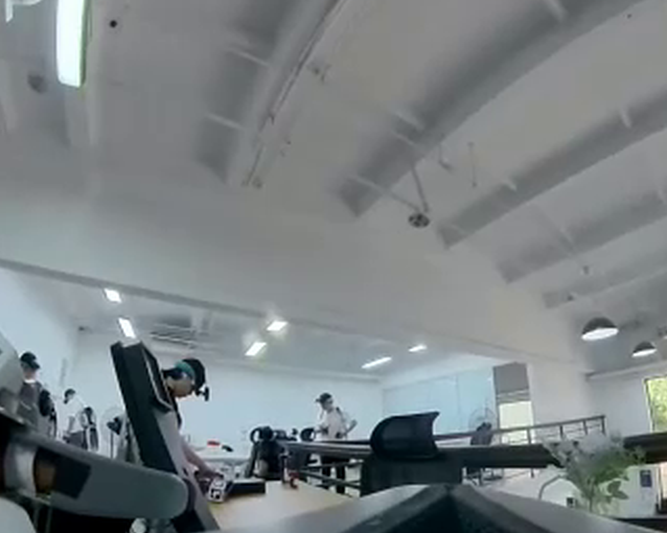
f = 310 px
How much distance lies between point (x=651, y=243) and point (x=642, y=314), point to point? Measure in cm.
183.3 cm
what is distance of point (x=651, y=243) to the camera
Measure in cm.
292.4 cm
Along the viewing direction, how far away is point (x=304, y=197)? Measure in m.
3.834 m
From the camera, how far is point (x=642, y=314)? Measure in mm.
3735 mm
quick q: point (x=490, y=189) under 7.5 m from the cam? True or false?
true
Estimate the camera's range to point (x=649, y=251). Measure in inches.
120.8 in
